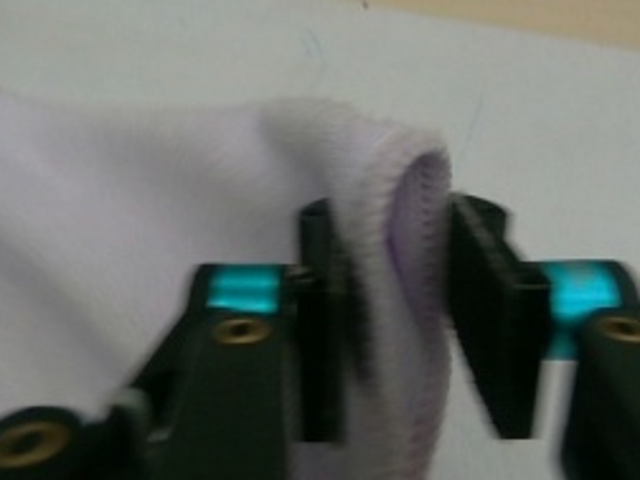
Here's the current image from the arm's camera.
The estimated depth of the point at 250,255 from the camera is 17 cm.
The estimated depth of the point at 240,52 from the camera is 26 cm.
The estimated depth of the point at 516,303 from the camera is 7 cm.
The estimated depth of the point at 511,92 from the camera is 22 cm.
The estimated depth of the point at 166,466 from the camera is 5 cm.
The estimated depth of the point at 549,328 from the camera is 7 cm.
